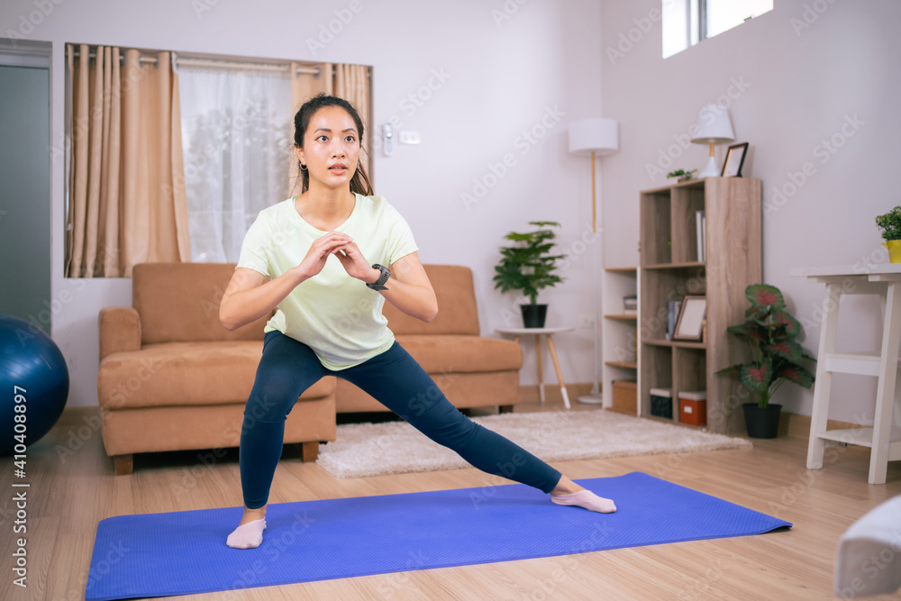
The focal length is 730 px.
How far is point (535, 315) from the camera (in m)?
4.473
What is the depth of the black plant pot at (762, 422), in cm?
338.9
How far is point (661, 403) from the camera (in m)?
3.957
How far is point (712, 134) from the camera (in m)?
3.729
